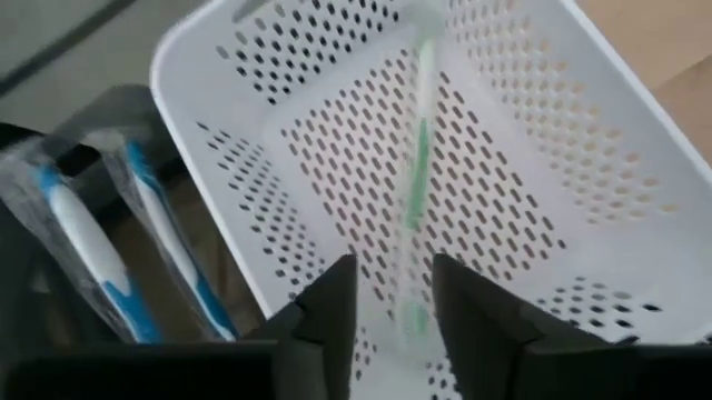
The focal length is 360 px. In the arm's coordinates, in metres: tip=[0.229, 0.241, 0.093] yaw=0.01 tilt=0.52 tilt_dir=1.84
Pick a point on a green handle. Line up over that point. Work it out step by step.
Green handle: at (417, 167)
Going straight down, the gripper lands at: (401, 262)
Error right in the picture ≈ 0.010 m
Error up in the picture ≈ 0.054 m
Picture right, in the arm's axes = (cos(yaw), sin(yaw)) = (cos(0.01), sin(0.01)) = (1.000, 0.010)
Picture up, in the arm's axes = (-sin(yaw), cos(yaw)) = (-0.010, 1.000)
Move = error right * picture right + error up * picture up = 0.010 * (1.000, 0.010) + 0.054 * (-0.010, 1.000) = (0.009, 0.054) m
New position = tip + move = (0.229, 0.241) + (0.009, 0.054) = (0.238, 0.295) m
Distance to move = sqrt(0.009^2 + 0.054^2) = 0.055 m
Lined up before moving (within 0.02 m)? 0.055 >= 0.02, so no
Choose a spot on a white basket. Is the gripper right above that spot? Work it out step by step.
White basket: at (523, 167)
Going straight down, the gripper lands at: (401, 262)
Error right in the picture ≈ 0.067 m
Error up in the picture ≈ 0.051 m
Picture right, in the arm's axes = (cos(yaw), sin(yaw)) = (cos(0.01), sin(0.01)) = (1.000, 0.010)
Picture up, in the arm's axes = (-sin(yaw), cos(yaw)) = (-0.010, 1.000)
Move = error right * picture right + error up * picture up = 0.067 * (1.000, 0.010) + 0.051 * (-0.010, 1.000) = (0.066, 0.052) m
New position = tip + move = (0.229, 0.241) + (0.066, 0.052) = (0.295, 0.293) m
Distance to move = sqrt(0.066^2 + 0.052^2) = 0.084 m
Lined up (within 0.02 m)? 0.084 >= 0.02, so no
